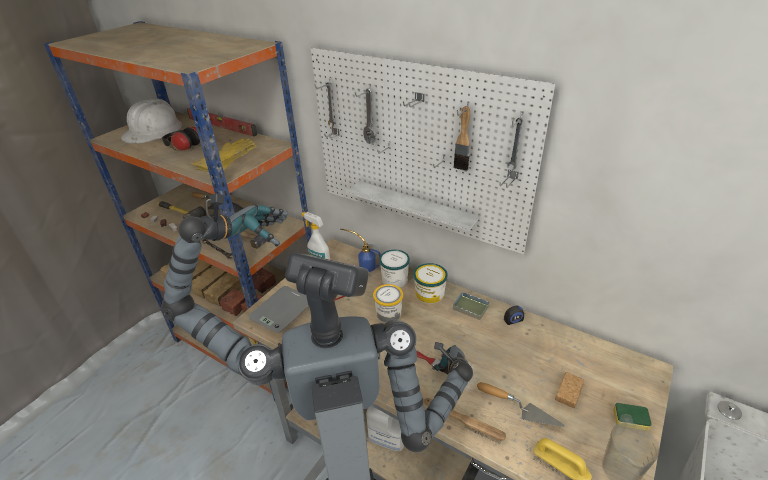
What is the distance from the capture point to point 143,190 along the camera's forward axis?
285.8cm

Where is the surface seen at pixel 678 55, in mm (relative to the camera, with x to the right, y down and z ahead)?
(733, -459, 1171)

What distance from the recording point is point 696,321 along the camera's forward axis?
59.52 inches

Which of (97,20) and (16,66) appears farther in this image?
(97,20)

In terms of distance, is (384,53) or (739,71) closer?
(739,71)

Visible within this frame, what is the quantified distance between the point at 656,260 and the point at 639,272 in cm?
7.1

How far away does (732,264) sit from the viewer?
53.58 inches

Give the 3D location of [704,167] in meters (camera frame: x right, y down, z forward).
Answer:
(0.864, -0.196, 1.269)

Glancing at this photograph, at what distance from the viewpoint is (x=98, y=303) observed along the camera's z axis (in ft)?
9.34

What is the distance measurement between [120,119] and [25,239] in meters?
0.80

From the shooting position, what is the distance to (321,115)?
1889 millimetres

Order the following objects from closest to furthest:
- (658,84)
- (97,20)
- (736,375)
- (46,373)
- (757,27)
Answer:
(757,27)
(658,84)
(736,375)
(97,20)
(46,373)

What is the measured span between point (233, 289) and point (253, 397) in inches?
25.27

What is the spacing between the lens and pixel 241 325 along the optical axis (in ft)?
6.09

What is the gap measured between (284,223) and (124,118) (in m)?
1.19

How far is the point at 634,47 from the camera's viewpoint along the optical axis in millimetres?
1212

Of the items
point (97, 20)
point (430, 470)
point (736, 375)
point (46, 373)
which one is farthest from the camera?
point (46, 373)

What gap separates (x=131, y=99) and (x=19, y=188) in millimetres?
729

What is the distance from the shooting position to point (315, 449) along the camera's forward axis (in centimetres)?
238.1

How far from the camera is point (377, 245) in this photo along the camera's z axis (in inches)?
84.83

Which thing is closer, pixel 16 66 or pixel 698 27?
pixel 698 27

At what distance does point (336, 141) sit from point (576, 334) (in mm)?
1197

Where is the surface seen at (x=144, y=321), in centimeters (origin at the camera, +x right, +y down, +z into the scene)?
(-157.6, 53.6, 309.6)
